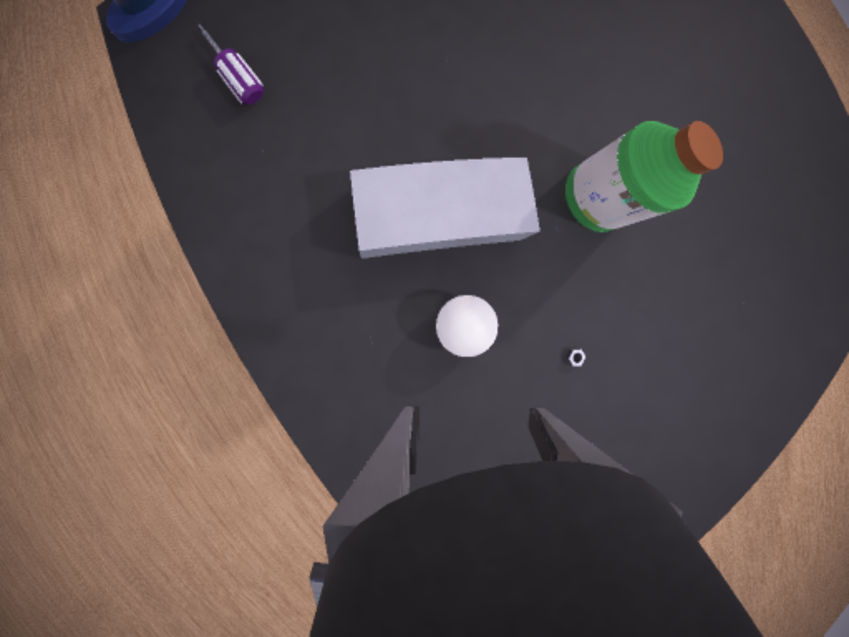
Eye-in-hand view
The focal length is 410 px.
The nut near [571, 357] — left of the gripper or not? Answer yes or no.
no
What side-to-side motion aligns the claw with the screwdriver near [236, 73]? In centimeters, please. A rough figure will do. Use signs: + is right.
-17
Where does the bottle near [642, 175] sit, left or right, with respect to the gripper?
right
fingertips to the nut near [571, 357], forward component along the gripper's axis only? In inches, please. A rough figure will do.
6
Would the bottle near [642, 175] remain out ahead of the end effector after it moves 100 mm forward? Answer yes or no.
no
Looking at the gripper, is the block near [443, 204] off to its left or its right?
left
